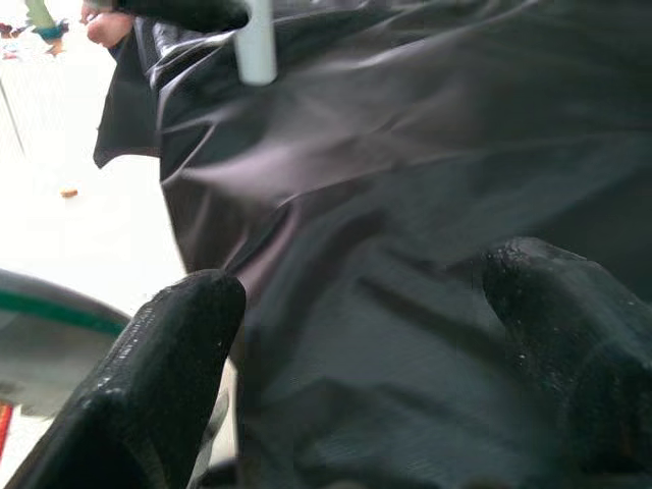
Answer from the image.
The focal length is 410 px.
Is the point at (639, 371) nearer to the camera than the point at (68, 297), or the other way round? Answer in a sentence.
Comparing the point at (68, 297) and the point at (639, 371), the smaller distance from the camera belongs to the point at (639, 371).

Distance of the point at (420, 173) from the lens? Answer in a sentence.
The depth of the point at (420, 173) is 0.134 m.

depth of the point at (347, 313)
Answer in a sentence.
The depth of the point at (347, 313) is 0.111 m.

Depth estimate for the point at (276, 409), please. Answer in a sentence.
The distance between the lens and the point at (276, 409) is 0.099 m.

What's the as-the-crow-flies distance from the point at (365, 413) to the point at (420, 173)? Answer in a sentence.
The distance of the point at (365, 413) from the point at (420, 173) is about 0.076 m.

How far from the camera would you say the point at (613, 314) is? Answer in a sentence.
The distance from the camera to the point at (613, 314) comes out to 0.065 m.

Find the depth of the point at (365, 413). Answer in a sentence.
The camera sees the point at (365, 413) at a depth of 0.093 m.

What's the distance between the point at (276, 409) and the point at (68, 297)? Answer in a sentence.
The direct distance between the point at (276, 409) and the point at (68, 297) works out to 0.271 m.

